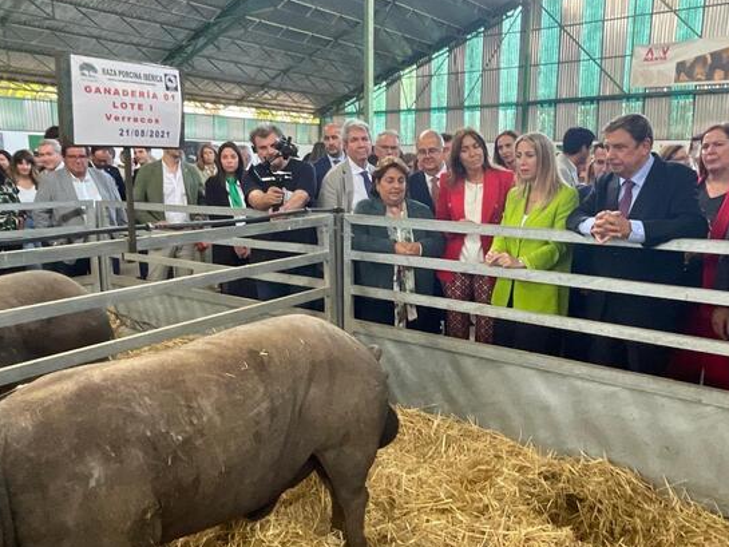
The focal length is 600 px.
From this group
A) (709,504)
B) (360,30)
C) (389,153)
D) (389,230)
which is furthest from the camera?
(360,30)

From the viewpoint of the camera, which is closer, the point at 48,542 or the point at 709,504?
the point at 48,542

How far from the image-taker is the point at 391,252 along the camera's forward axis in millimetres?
4134

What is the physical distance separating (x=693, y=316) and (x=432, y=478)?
5.64 feet

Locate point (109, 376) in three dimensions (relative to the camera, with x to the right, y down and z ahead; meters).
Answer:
(-0.86, 0.35, 2.08)

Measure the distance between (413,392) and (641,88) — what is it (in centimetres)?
1908

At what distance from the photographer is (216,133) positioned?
28.6 meters

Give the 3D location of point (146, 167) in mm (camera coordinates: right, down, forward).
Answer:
(-2268, -1103, 6411)

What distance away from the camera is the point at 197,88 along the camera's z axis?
26372 mm

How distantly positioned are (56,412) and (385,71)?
25.2 m

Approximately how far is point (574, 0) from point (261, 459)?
22.5m

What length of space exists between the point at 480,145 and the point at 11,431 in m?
3.19

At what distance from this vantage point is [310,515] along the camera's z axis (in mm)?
2991

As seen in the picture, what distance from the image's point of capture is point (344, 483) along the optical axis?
2607mm

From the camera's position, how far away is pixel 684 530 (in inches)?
108

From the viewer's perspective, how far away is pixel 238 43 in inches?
858

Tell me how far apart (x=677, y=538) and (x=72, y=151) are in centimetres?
608

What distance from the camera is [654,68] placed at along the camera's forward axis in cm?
1885

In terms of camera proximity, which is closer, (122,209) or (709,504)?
(709,504)

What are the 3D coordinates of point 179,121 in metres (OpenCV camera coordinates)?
(-0.90, -0.75, 3.01)

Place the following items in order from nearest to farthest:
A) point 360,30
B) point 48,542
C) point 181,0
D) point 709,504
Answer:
point 48,542
point 709,504
point 181,0
point 360,30

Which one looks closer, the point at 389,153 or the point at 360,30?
the point at 389,153

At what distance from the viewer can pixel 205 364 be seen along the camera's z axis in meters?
2.25
